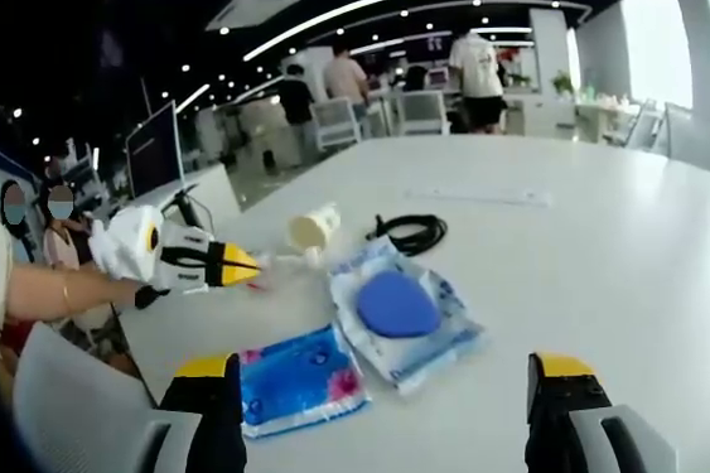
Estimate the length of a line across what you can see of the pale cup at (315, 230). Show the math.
Actual size ≈ 6.3 cm
Edges: (308, 212), (324, 250)
Apparent size = sqrt((324 - 308)^2 + (250 - 212)^2) = 41 px
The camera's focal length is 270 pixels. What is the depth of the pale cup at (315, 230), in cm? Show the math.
Distance = focal length * actual size / apparent size = 270 * 6.3 / 41 = 41.5 cm
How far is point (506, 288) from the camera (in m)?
0.285
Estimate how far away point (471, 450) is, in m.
0.147
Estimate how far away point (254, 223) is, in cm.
58.9
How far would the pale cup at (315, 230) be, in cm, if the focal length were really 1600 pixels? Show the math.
Distance = focal length * actual size / apparent size = 1600 * 6.3 / 41 = 245.9 cm
